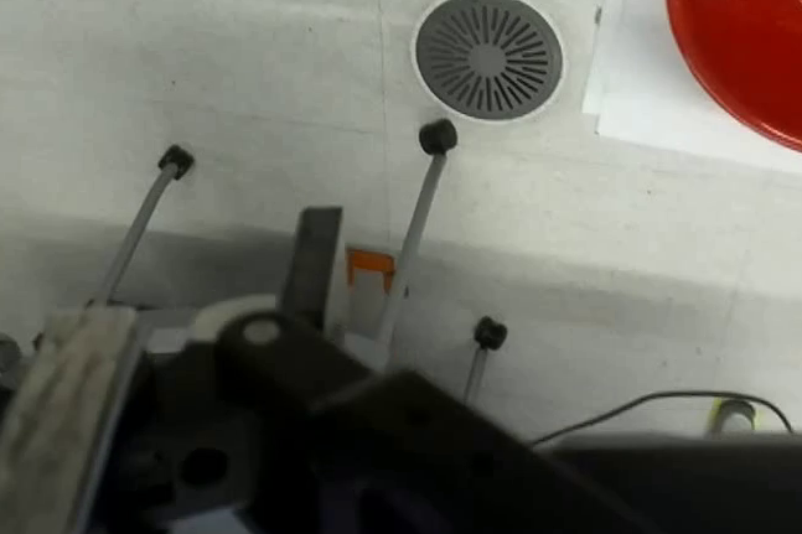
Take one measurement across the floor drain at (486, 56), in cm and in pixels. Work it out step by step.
Actual span ≈ 23.6 cm
Edges: (414, 56), (563, 56)
Span in pixels = 563 - 414 = 149 px
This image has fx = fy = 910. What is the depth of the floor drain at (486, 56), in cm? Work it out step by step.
Distance = focal length · actual span / span in pixels = 910 · 23.6 / 149 = 144.1 cm
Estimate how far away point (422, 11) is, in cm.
142.0
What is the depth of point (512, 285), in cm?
168.7
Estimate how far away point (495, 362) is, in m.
1.81
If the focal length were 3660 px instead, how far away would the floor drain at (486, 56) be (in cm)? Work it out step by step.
Distance = focal length · actual span / span in pixels = 3660 · 23.6 / 149 = 579.7 cm
